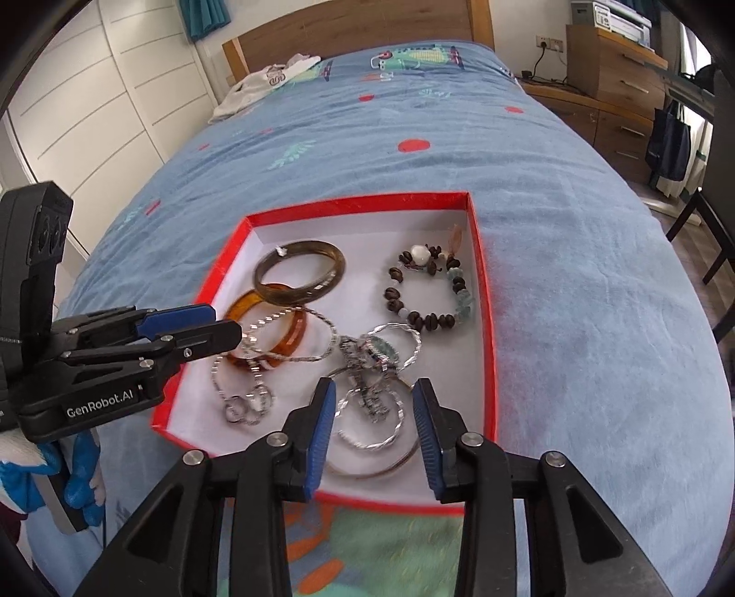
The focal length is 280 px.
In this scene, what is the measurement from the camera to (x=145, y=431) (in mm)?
168

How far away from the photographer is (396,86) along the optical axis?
61.2 centimetres

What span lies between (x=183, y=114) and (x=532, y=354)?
2.08 meters

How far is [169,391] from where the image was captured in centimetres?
15.8

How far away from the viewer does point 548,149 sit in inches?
11.42

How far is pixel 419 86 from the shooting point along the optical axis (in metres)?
0.58

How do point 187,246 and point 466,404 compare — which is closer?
point 466,404

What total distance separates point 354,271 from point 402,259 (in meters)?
0.04

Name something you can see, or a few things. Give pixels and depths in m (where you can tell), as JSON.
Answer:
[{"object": "watch", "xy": [381, 349], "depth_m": 0.163}, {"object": "bead bracelet", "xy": [427, 294]}]

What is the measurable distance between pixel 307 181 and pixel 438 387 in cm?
29.1

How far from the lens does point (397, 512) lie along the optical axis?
0.317 feet

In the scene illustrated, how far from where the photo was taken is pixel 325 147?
386mm

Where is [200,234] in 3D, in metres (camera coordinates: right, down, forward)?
(-0.226, -0.101, 0.307)

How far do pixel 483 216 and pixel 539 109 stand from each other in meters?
0.54

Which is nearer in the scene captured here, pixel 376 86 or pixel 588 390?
pixel 588 390

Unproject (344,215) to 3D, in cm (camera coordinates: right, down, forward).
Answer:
(-2.5, -8.2, 22.6)

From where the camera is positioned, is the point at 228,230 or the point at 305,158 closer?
the point at 228,230

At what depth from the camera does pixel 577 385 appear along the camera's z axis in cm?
12.6
